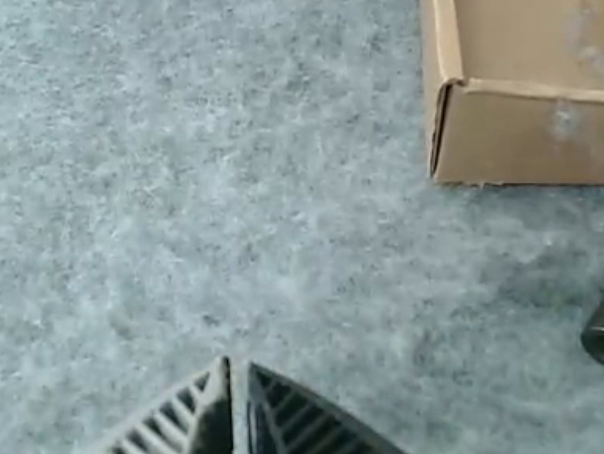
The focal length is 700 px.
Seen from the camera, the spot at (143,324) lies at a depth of 18.5 centimetres.
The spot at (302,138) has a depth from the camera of 21.0 centimetres.
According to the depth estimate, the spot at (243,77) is 22.4 centimetres from the camera.
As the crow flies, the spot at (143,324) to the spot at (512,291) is 9.7 centimetres.
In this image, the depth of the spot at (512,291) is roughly 18.0 centimetres.
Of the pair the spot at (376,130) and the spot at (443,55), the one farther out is the spot at (376,130).
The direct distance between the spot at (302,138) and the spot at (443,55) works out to 5.7 centimetres.
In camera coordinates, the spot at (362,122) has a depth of 21.1 centimetres.
